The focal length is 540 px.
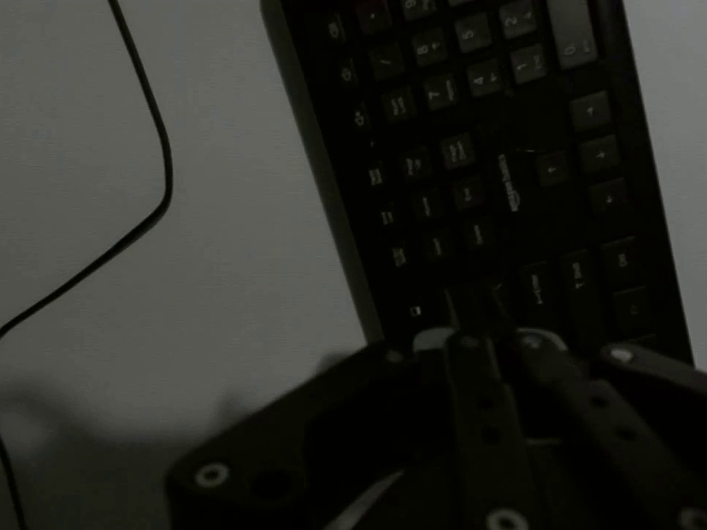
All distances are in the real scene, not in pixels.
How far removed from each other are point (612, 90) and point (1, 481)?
41.4 centimetres

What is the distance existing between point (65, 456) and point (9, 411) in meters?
0.04

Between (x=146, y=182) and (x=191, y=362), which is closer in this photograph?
(x=146, y=182)

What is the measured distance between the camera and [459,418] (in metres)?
0.09

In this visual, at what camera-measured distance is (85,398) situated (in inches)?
12.73

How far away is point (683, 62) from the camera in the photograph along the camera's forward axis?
230 millimetres

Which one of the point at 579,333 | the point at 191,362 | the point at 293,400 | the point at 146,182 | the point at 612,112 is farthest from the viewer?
the point at 191,362

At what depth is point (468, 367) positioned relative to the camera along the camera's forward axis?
0.12 m

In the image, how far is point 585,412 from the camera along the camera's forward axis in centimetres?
9.3

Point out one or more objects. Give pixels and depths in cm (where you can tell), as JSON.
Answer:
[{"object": "thin black cable", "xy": [169, 166]}, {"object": "smaller arrow keys", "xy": [601, 154], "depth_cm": 23.3}]

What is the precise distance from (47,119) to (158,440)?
0.19 m

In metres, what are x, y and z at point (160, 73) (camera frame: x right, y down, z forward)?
(-0.095, -0.094, 0.269)

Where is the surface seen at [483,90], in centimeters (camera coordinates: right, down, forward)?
(5.6, -7.6, 23.3)

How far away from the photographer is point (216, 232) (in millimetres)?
284

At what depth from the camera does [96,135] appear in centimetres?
28.3

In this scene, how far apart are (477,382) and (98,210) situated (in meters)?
0.25

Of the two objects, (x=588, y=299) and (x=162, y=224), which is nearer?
(x=588, y=299)

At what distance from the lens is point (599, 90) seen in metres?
0.23
